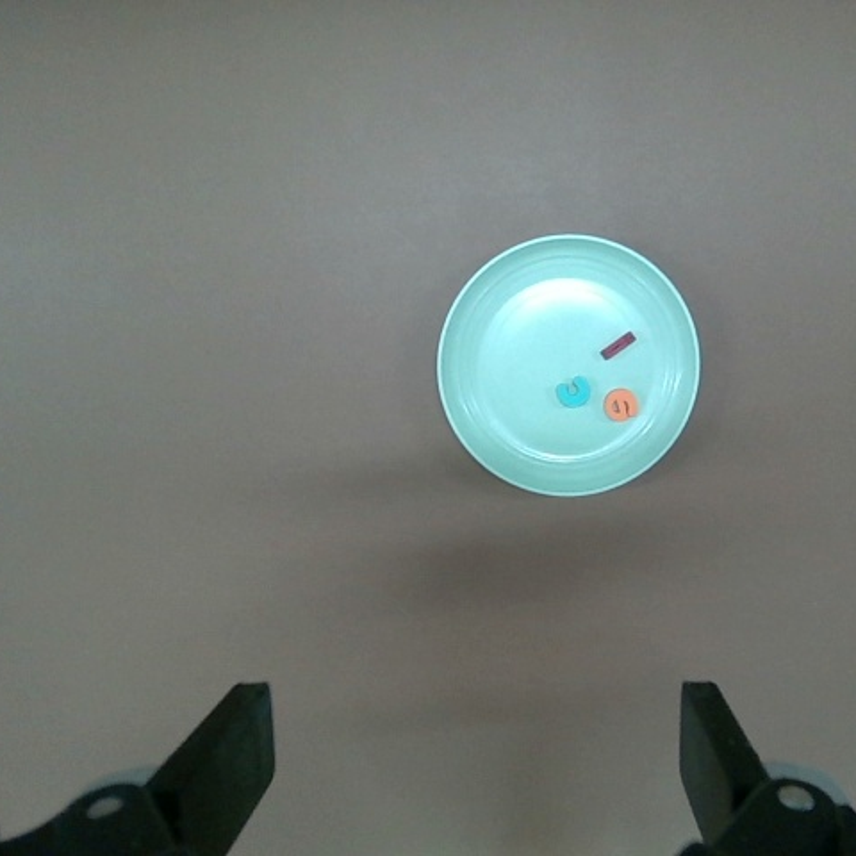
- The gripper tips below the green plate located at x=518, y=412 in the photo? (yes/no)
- Yes.
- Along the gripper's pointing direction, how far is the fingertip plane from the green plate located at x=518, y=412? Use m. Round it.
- Roughly 0.39 metres.
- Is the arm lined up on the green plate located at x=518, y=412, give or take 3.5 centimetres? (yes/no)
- No.
